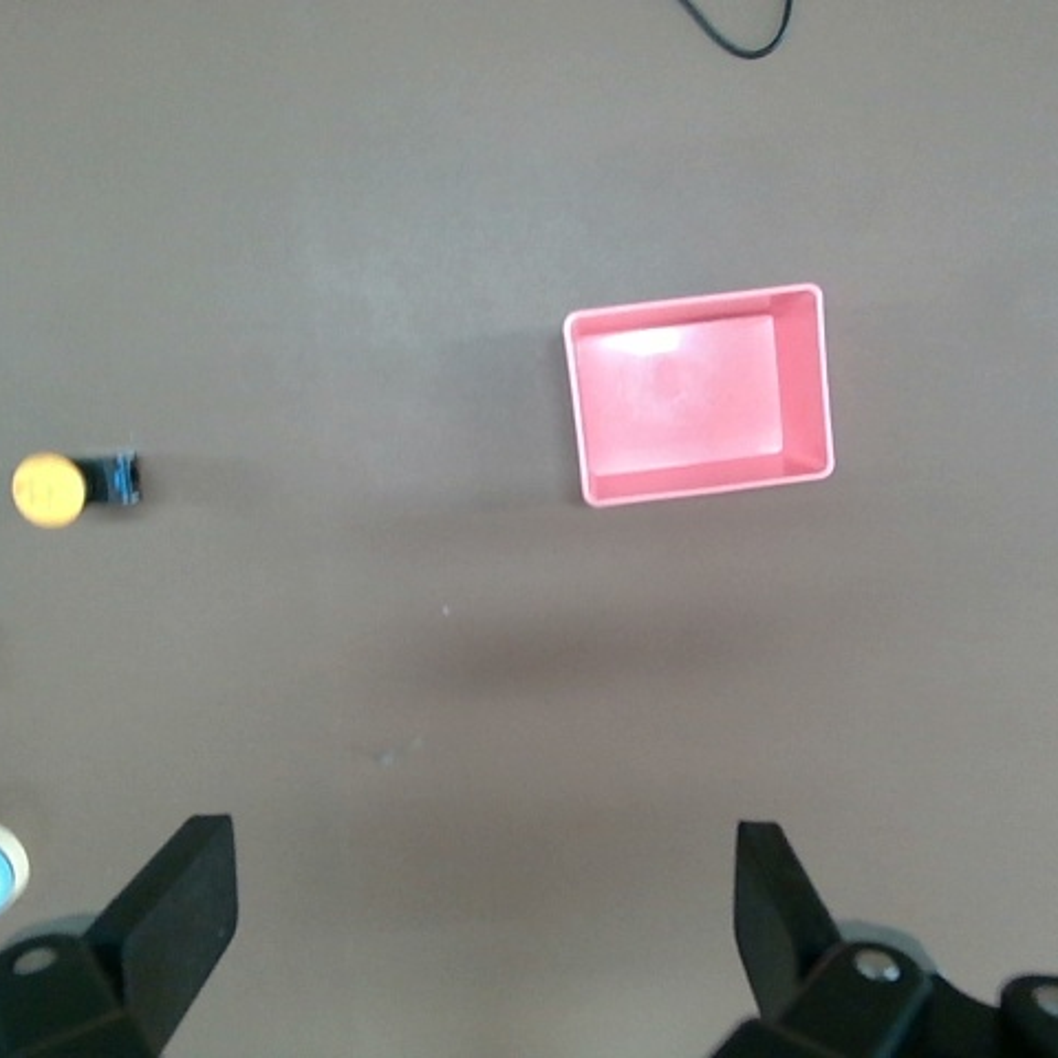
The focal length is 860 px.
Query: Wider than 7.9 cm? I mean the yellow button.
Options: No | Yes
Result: No
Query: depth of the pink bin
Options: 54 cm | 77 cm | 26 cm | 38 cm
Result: 54 cm
